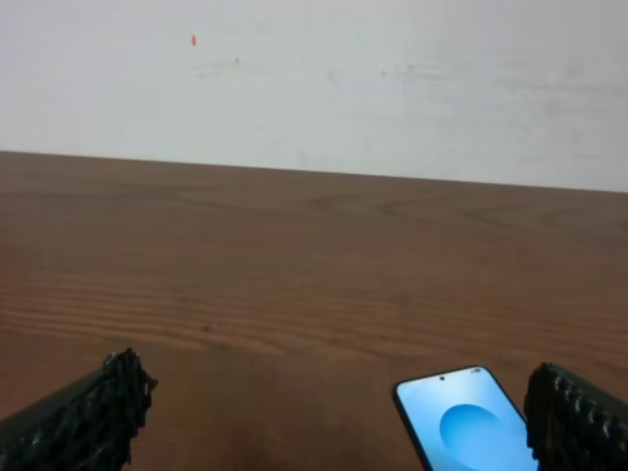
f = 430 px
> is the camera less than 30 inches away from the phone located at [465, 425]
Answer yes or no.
yes
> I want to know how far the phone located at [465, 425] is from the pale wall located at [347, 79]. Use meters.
0.436
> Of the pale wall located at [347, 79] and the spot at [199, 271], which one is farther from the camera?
pale wall located at [347, 79]
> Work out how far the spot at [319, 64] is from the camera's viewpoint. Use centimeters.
54.3
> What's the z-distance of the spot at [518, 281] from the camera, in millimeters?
407
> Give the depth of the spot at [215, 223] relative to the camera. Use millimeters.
484
